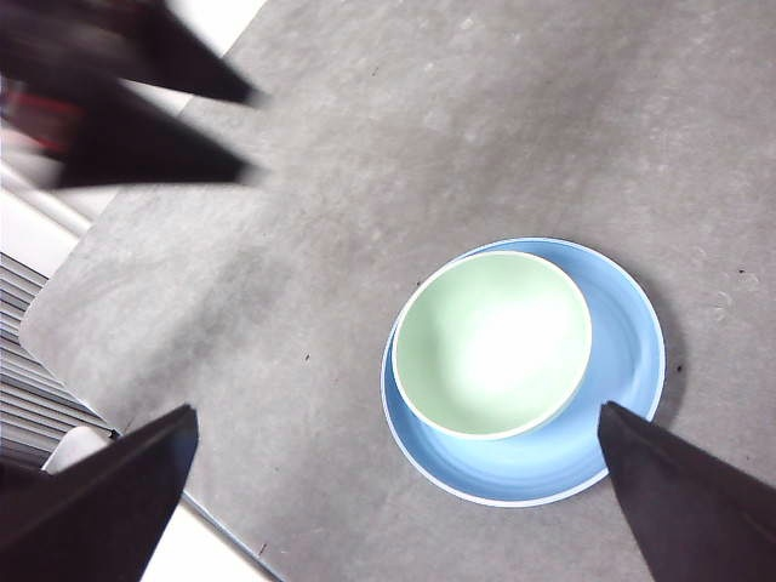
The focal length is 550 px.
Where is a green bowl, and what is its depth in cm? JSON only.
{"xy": [494, 336], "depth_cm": 41.8}
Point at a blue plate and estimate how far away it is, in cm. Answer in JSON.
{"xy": [542, 466], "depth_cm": 35.7}
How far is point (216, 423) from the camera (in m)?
0.501
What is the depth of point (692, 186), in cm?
41.2
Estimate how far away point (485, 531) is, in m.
0.360
